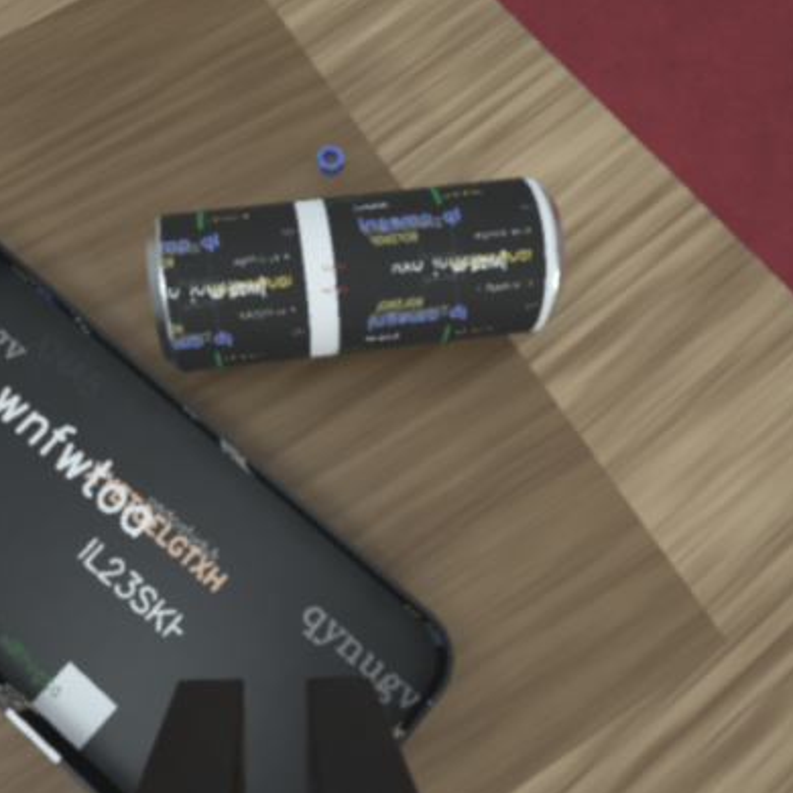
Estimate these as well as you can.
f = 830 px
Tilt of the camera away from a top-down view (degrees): 18
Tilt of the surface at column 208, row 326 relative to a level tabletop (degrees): 50
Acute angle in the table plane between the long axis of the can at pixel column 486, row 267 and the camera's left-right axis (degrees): 9
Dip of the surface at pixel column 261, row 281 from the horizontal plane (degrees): 22
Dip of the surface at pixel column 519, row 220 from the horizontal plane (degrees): 0
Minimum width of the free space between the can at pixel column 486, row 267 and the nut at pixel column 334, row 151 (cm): 3
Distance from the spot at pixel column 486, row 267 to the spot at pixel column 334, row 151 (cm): 10
